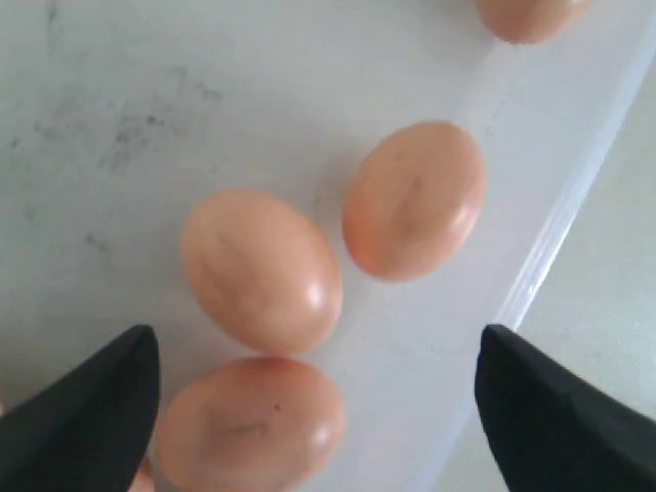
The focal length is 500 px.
Is the target, the smooth orange-brown oval eggs, left or right of where the fingers are? Answer: left
how far do I still have to push forward to be even with the smooth orange-brown oval eggs
In centimeters, please. Answer: 2.5
What is the vertical displacement of the smooth orange-brown oval eggs from the gripper axis in the gripper frame? In centimeters, please. Answer: up: 1.2
